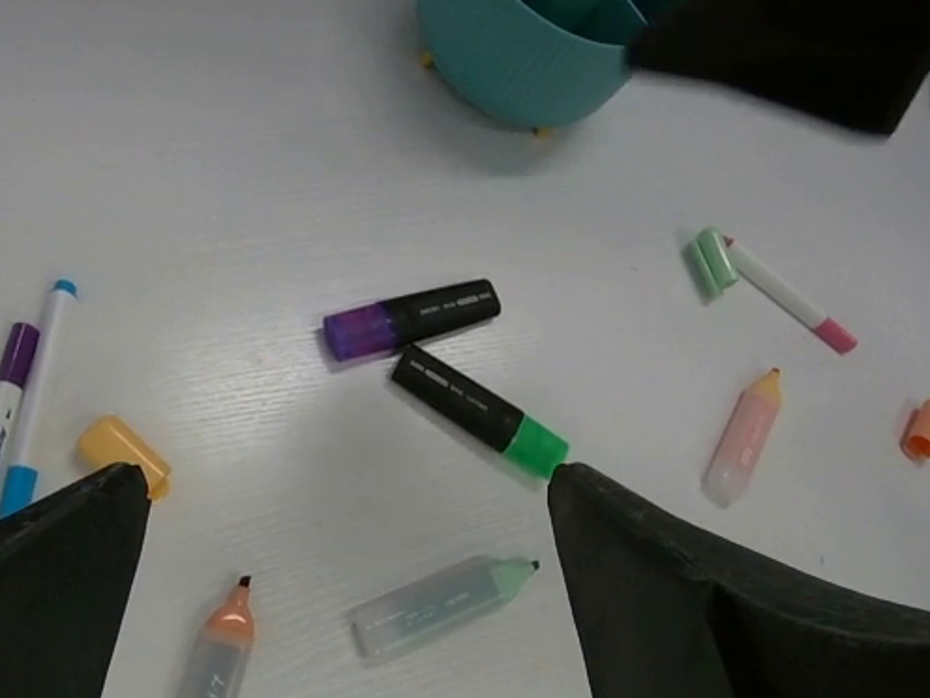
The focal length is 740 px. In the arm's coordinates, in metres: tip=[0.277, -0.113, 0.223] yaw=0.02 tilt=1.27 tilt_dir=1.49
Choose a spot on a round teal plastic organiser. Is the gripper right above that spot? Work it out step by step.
Round teal plastic organiser: pixel (529, 30)
Where the gripper would land: (227, 587)
Gap right in the picture ~ 0.131 m
Gap up in the picture ~ 0.285 m
Picture right, in the arm's axes = (cos(yaw), sin(yaw)) = (cos(0.02), sin(0.02)) = (1.000, 0.020)
Picture up, in the arm's axes = (-sin(yaw), cos(yaw)) = (-0.020, 1.000)
Move = gap right * picture right + gap up * picture up = 0.131 * (1.000, 0.020) + 0.285 * (-0.020, 1.000) = (0.125, 0.288) m
Target = tip + move = (0.277, -0.113) + (0.125, 0.288) = (0.402, 0.175) m
Length of the move = sqrt(0.125**2 + 0.288**2) = 0.314 m
Lined up (within 0.02 m)? 0.314 >= 0.02, so no
